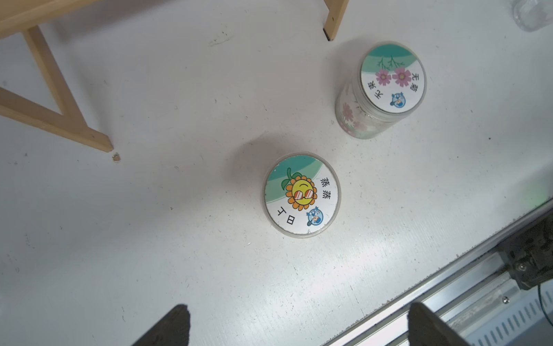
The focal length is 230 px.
<question>Compare the depth of the point at (36, 17) and the point at (113, 212). Which is farther?</question>
<answer>point at (113, 212)</answer>
<question>Depth reading at the point at (323, 336)? Give it in mm.</question>
<answer>295</answer>
<question>So how far is the point at (334, 87) from the point at (113, 212)? Give it in mm.</question>
<answer>331</answer>
<question>Give me the direct distance from the point at (36, 17) to the point at (541, 258). Give it in mm.</question>
<answer>556</answer>
<question>Estimate the distance from the camera to the point at (334, 87). Give it in mm.</question>
<answer>333</answer>
<question>What's the depth of the point at (393, 202) in this frame? Give it in mm.</question>
<answer>320</answer>
<question>What's the depth to the point at (541, 258)? Give it in mm.</question>
<answer>293</answer>
